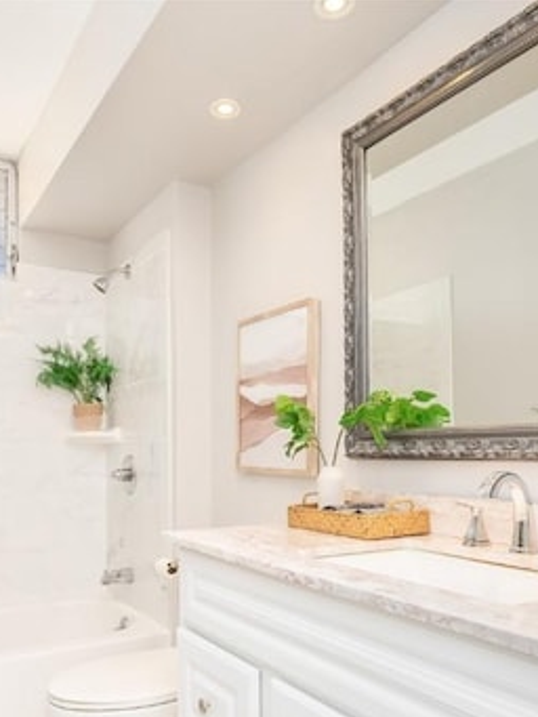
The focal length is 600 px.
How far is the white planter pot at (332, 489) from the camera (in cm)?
157.5
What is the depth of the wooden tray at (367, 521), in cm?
144.4
